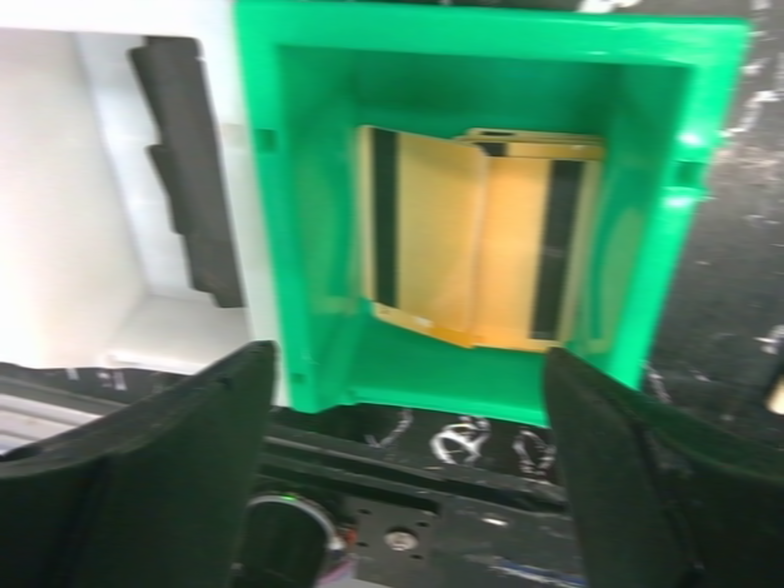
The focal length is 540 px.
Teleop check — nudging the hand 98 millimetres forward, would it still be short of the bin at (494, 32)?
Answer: no
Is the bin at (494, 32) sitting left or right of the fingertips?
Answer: right
